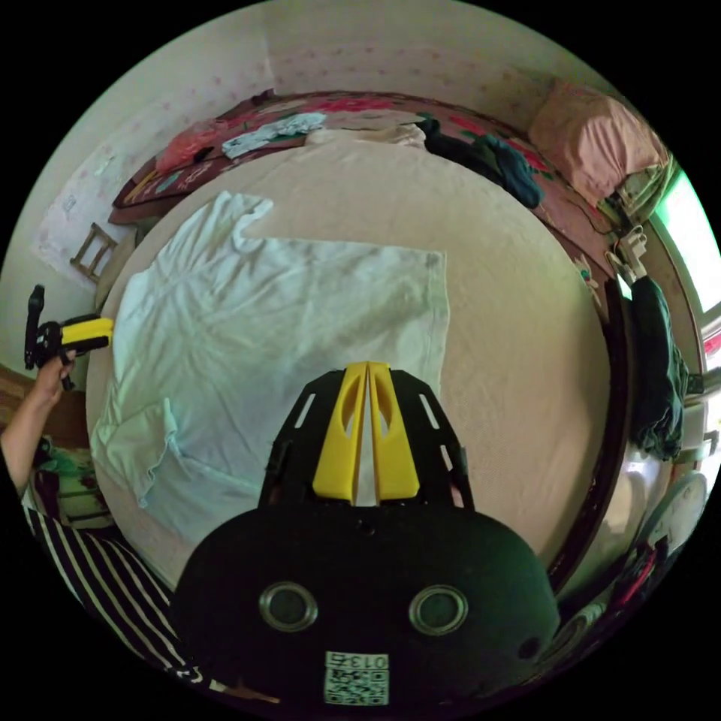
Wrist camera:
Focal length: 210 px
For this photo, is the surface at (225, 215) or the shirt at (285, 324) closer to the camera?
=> the shirt at (285, 324)
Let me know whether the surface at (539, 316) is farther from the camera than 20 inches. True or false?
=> false
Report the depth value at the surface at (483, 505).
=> 18.8 centimetres
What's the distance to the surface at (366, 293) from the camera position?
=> 24.2 centimetres
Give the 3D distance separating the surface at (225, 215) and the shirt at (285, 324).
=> 29.7 centimetres
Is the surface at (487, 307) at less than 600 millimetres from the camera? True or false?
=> true
